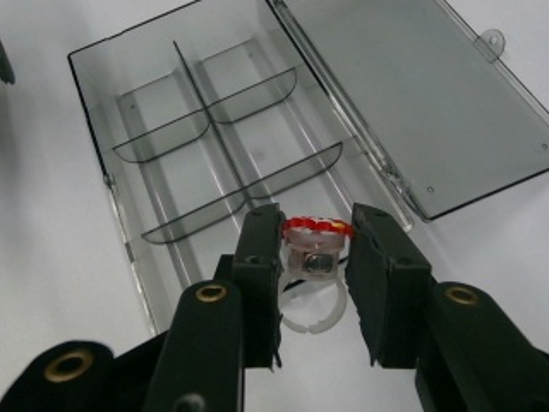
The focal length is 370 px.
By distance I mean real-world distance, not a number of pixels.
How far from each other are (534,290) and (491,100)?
11.8cm

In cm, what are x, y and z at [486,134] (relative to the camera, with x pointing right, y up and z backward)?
(12.9, 4.3, -22.4)

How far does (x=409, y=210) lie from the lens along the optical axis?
0.557 feet

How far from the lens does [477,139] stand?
0.224 metres

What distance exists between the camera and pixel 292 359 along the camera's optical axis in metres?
0.192

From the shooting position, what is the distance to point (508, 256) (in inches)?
7.86

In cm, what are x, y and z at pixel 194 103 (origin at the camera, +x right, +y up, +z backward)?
(-5.4, 7.0, -25.5)

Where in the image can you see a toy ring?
[309, 258]

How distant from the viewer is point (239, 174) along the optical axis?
0.760ft

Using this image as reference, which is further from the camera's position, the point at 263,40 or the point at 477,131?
the point at 263,40

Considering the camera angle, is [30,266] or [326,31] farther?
[326,31]

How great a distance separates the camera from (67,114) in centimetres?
26.5

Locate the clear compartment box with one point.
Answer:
(198, 136)

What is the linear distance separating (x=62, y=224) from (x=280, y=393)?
16.6 centimetres

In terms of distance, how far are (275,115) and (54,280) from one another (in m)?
0.169

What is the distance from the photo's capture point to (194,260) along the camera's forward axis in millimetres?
216

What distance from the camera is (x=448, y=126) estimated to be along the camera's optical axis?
0.754 ft

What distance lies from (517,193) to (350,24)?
159 millimetres
